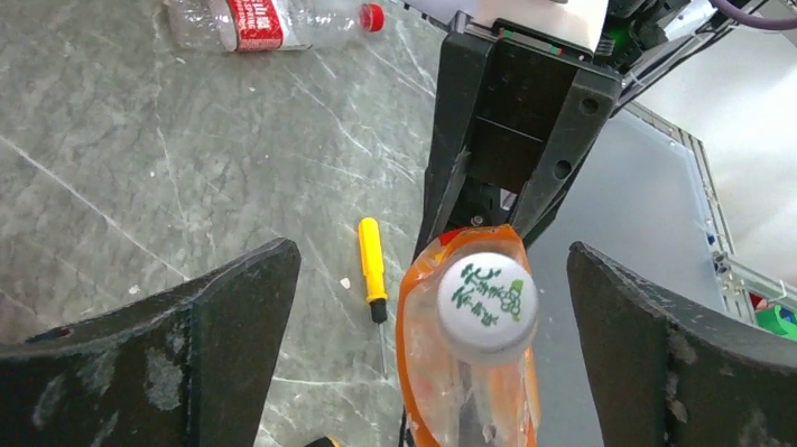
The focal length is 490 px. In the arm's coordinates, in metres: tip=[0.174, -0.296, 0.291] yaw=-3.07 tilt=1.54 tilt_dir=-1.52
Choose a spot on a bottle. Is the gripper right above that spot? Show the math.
Bottle: at (229, 17)
Spot straight below the gripper: (255, 420)
Offset right in the image ≈ -0.117 m
Offset up in the image ≈ 0.329 m
Image right, in the arm's axes = (cos(yaw), sin(yaw)) = (cos(-3.07), sin(-3.07)) = (-0.997, -0.072)
Image up, in the arm's axes = (-sin(yaw), cos(yaw)) = (0.072, -0.997)
Move = offset right * image right + offset up * image up = -0.117 * (-0.997, -0.072) + 0.329 * (0.072, -0.997) = (0.140, -0.320) m
New position = tip + move = (0.174, -0.296) + (0.140, -0.320) = (0.314, -0.616) m
Distance to move = sqrt(0.140^2 + (-0.320)^2) = 0.349 m
Lined up (within 0.02 m)? 0.349 >= 0.02, so no
